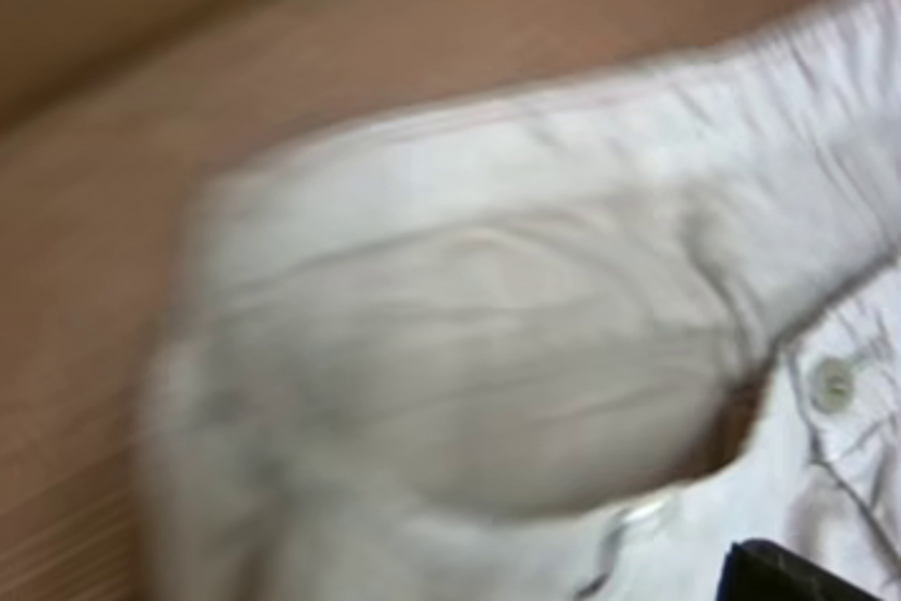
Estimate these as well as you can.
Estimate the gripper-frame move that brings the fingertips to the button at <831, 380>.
Right 163 millimetres, down 75 millimetres and forward 155 millimetres.
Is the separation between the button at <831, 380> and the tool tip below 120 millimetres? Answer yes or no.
No.
